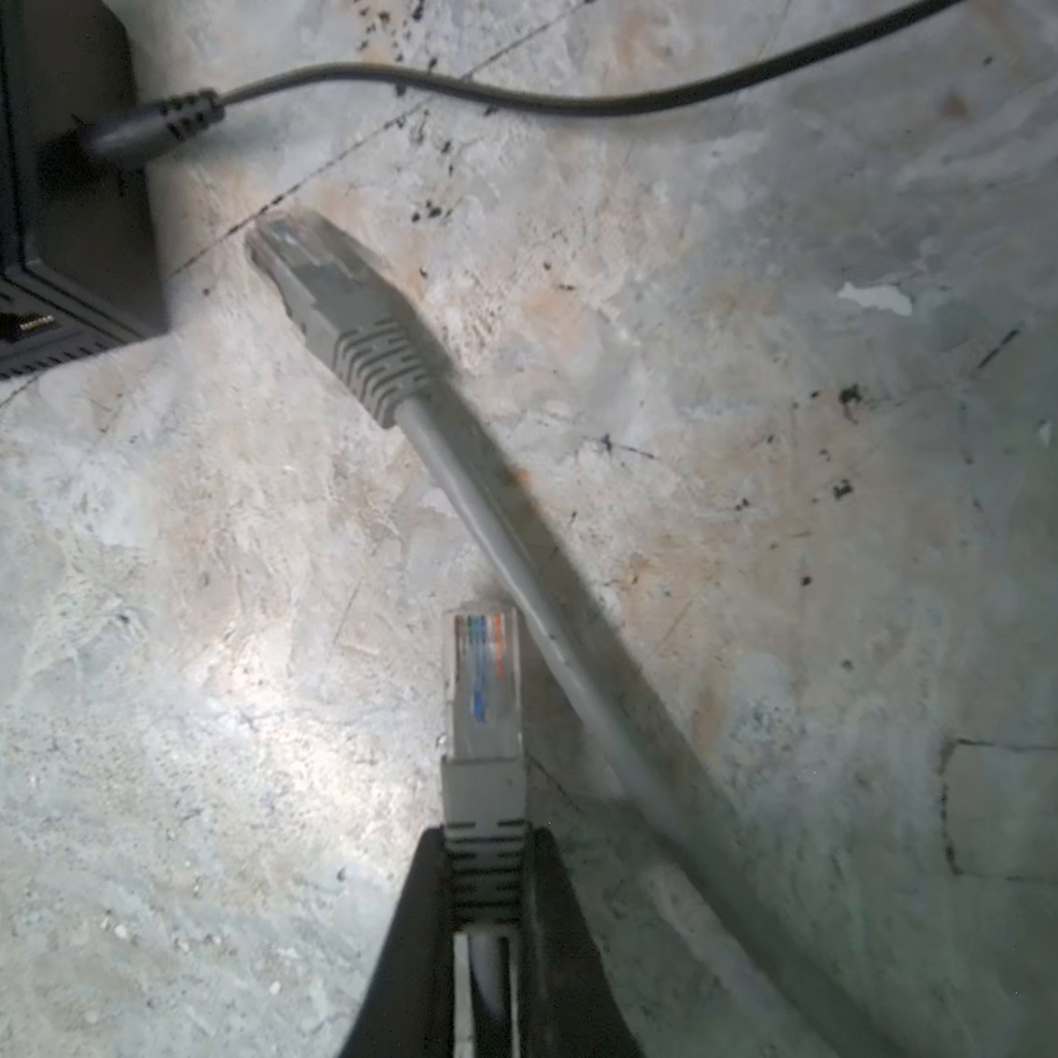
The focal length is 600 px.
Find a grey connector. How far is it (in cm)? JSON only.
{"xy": [346, 306], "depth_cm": 10.5}
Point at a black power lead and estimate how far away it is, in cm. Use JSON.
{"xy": [140, 134], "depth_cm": 10.8}
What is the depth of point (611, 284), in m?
0.107
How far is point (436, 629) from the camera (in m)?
0.107
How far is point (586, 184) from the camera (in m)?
0.109
